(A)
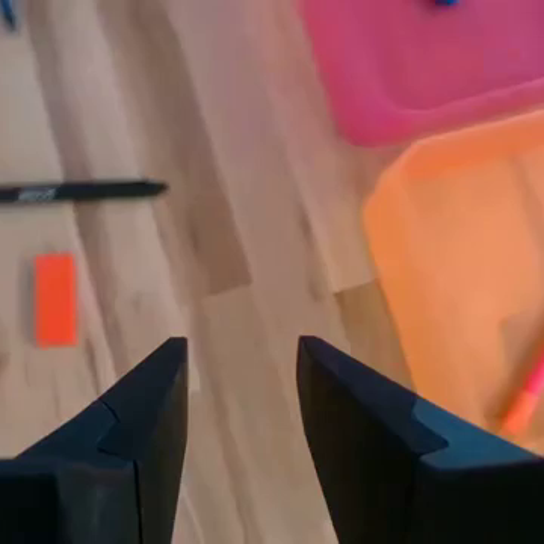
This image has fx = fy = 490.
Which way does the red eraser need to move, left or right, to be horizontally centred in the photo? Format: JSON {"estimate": "right"}
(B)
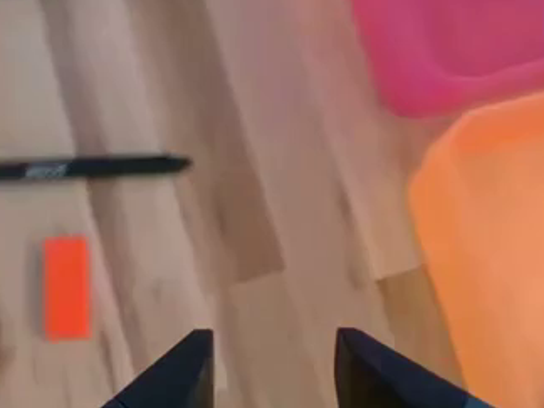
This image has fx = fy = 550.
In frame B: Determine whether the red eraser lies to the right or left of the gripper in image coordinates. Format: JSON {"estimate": "left"}
